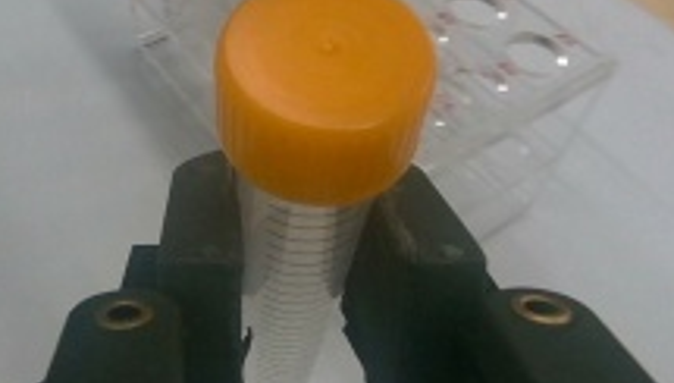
1. distance from camera to pixel (521, 161)? A rough figure will do. Answer in a sentence.
I'd say 268 mm.
2. distance from camera to pixel (305, 258)? A rough figure will do. Answer in a sentence.
I'd say 81 mm.
3. distance from camera to pixel (274, 36)? A rough figure will do. Answer in a sentence.
I'd say 62 mm.
